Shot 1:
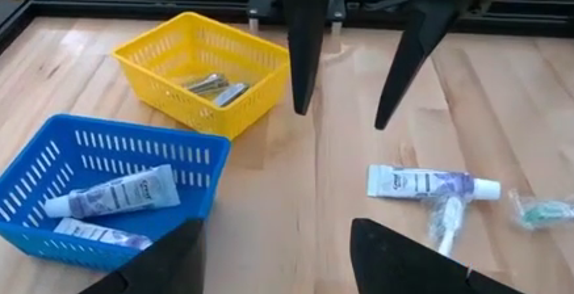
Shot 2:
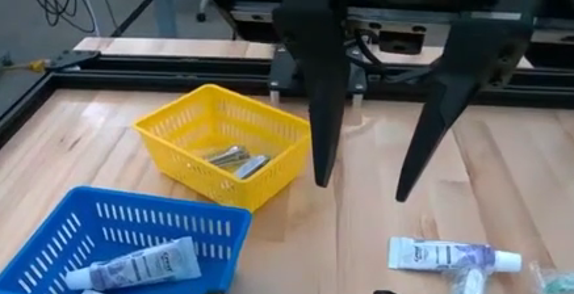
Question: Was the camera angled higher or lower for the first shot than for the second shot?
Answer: lower

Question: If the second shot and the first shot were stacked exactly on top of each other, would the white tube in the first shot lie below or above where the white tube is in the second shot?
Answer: above

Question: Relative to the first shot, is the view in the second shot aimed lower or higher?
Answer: higher

